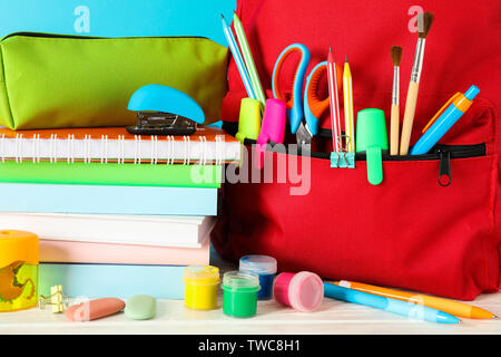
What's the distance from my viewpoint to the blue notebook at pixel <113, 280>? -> About 707 millimeters
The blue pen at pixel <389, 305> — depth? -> About 697 millimeters
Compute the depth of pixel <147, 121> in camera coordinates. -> About 760 millimeters
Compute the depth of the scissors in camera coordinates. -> About 762 millimeters
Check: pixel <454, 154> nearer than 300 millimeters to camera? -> Nope
